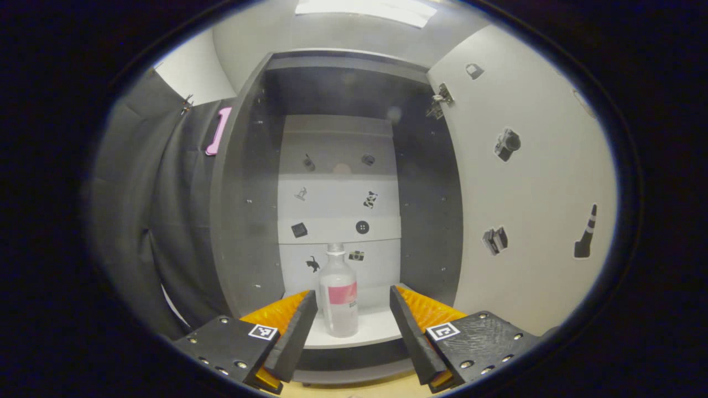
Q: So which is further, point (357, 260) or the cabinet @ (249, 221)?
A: That's point (357, 260).
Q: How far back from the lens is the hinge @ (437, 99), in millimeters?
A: Close to 283 mm.
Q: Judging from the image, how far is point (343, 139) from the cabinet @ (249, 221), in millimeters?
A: Best guess: 430 mm.
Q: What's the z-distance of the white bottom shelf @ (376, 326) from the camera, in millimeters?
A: Close to 267 mm.
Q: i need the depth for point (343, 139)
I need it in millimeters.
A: Estimated at 559 mm.
